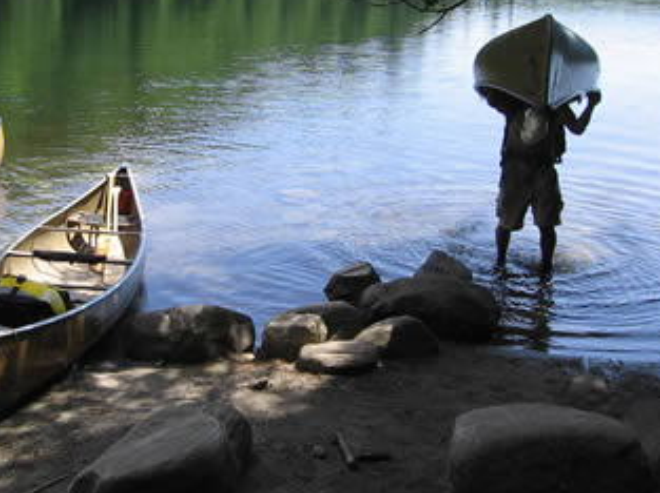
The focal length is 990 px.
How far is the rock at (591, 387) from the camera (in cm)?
667.2
